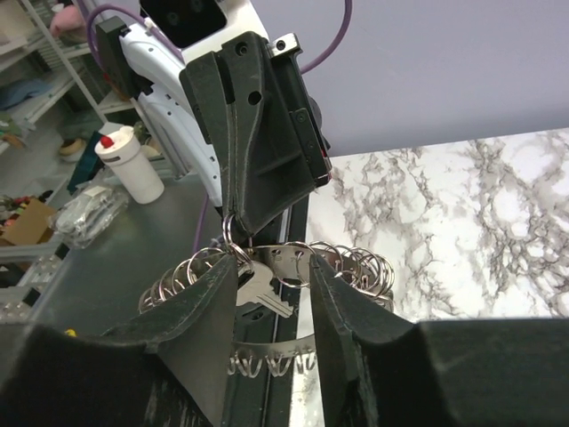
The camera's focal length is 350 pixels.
Please report the distance between the lens and the silver key.
[a] 0.19m [b] 0.04m [c] 0.09m
[a] 0.19m

How far must I translate sideways so my jaws align with the silver key (m)? Round it.
Left by 0.01m.

